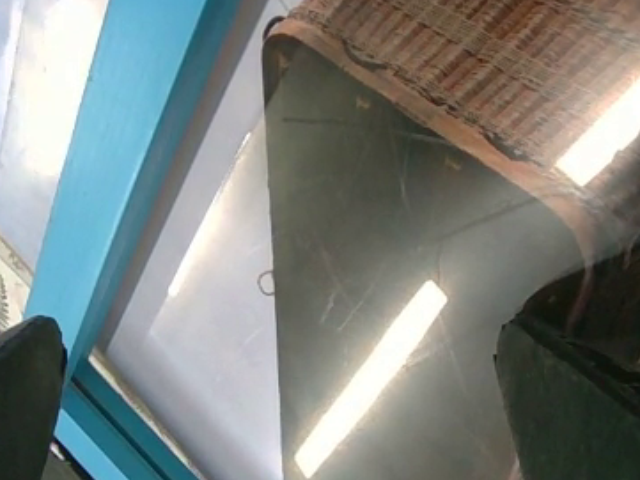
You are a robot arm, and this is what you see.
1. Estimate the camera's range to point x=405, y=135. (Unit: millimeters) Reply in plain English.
From the look of it, point x=405, y=135 is 132mm from the camera.
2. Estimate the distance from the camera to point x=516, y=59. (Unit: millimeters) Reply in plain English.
The distance from the camera to point x=516, y=59 is 117mm.
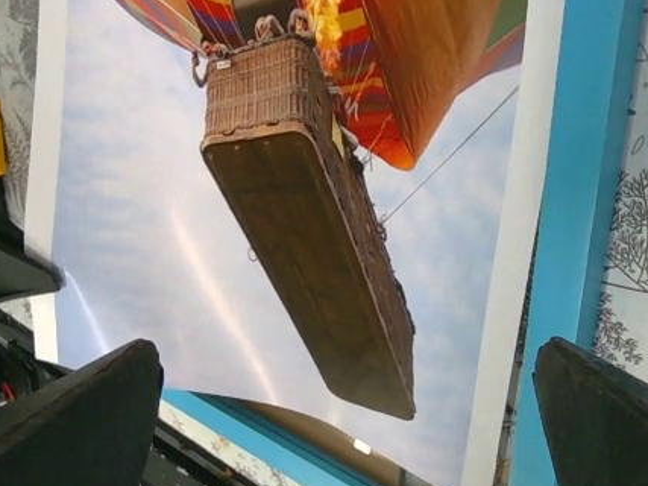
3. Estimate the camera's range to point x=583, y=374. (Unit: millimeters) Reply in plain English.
From the look of it, point x=583, y=374 is 117mm from the camera.
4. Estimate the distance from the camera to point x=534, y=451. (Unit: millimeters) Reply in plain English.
The distance from the camera to point x=534, y=451 is 269mm.
